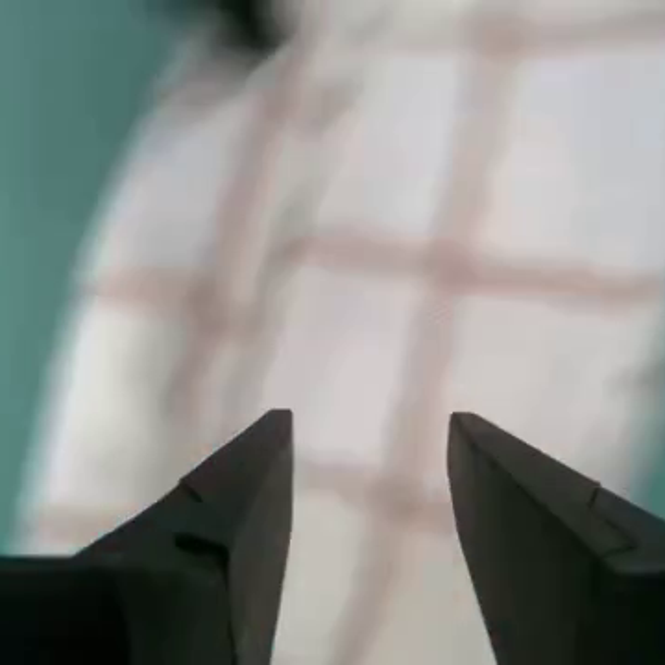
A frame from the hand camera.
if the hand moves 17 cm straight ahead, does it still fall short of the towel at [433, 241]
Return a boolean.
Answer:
false
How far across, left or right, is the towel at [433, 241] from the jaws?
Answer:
2.7 cm to the right
